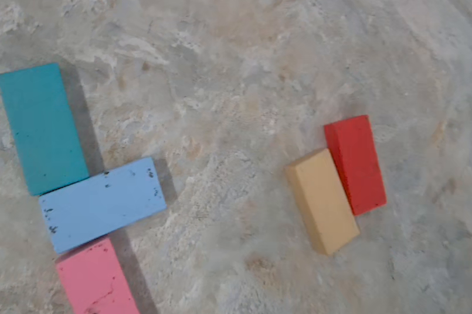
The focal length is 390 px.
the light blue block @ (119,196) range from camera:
21.0 cm
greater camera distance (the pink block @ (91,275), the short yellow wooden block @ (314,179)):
the short yellow wooden block
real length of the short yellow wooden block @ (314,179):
6.1 cm
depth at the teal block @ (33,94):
19.9 cm
